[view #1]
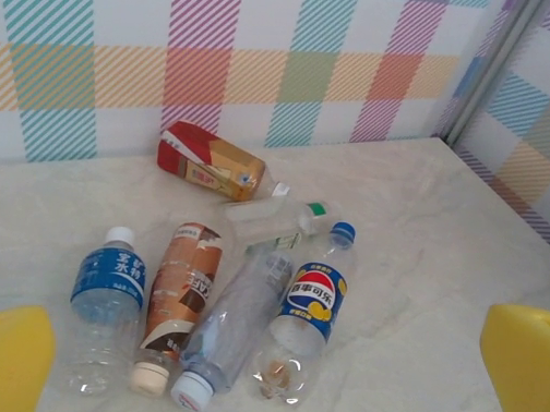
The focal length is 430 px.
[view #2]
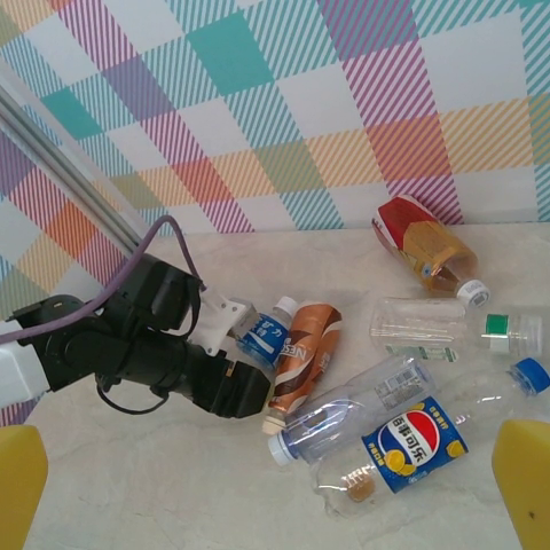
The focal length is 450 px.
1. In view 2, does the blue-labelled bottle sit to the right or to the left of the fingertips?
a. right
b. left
a. right
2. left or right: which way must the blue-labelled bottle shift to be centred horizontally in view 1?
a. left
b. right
b. right
